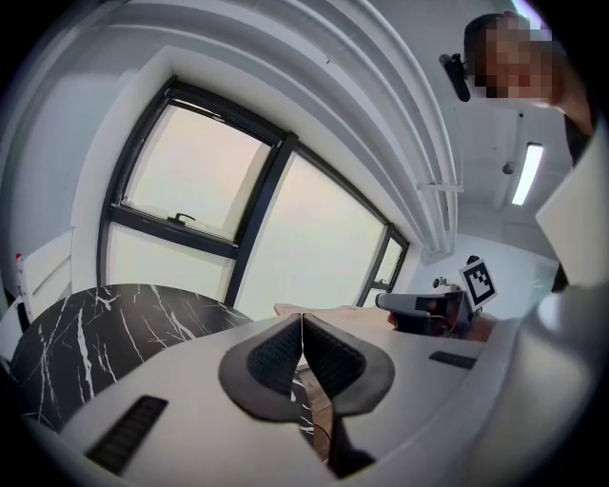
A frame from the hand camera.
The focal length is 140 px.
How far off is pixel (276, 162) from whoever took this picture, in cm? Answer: That's 83.6 cm.
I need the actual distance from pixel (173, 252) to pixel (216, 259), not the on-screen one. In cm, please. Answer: ~27.4 cm
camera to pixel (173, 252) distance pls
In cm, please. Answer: 70.2 cm.
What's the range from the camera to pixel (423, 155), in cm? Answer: Looks like 75.6 cm.
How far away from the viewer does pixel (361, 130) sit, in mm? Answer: Roughly 823 mm.
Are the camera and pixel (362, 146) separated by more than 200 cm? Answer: no
